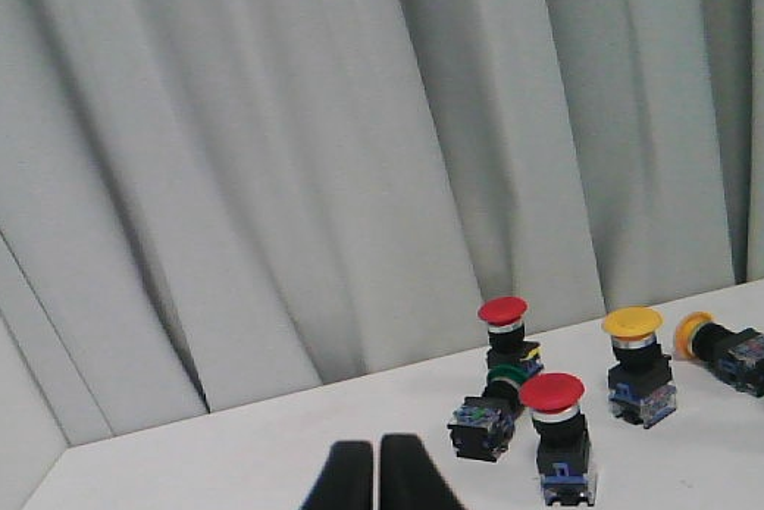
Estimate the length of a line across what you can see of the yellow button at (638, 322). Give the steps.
True size: about 3.8 cm
Endpoints: (603, 327), (661, 319)
Size in pixels = sqrt((661 - 603)^2 + (327 - 319)^2) = 59 px
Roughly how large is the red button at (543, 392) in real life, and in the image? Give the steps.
True size: about 3.7 cm
Endpoints: (520, 392), (584, 392)
Size in pixels = 584 - 520 = 64 px
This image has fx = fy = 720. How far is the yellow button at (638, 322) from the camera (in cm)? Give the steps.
Depth = focal length * true size / size in pixels = 720 * 3.8 / 59 = 46.4 cm
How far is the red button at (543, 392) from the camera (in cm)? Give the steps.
Depth = focal length * true size / size in pixels = 720 * 3.7 / 64 = 41.6 cm
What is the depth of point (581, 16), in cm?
58.1
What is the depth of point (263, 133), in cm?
61.7
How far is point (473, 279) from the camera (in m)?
0.662
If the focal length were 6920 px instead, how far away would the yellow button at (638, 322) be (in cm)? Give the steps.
Depth = focal length * true size / size in pixels = 6920 * 3.8 / 59 = 445.7 cm
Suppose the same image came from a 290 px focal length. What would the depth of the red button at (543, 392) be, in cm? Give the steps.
Depth = focal length * true size / size in pixels = 290 * 3.7 / 64 = 16.8 cm
